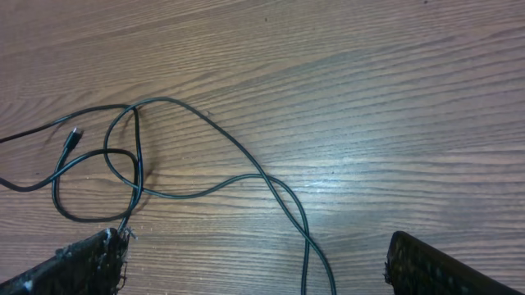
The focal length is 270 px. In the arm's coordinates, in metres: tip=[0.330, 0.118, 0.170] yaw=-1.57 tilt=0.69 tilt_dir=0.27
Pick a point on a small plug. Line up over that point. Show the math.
Small plug: at (75, 135)
Going straight down, the gripper lands at: (299, 221)
Gap right in the picture ≈ -0.295 m
Gap up in the picture ≈ 0.107 m
Picture right, in the arm's axes = (cos(yaw), sin(yaw)) = (cos(-1.57), sin(-1.57)) = (0.001, -1.000)
Picture up, in the arm's axes = (-sin(yaw), cos(yaw)) = (1.000, 0.001)
Move = gap right × picture right + gap up × picture up = -0.295 × (0.001, -1.000) + 0.107 × (1.000, 0.001) = (0.107, 0.295) m
New position = tip + move = (0.330, 0.118) + (0.107, 0.295) = (0.437, 0.413) m
Distance to move = √(0.107² + 0.295²) = 0.314 m
Already lined up (within 0.02 m)? 0.314 ≥ 0.02, so no
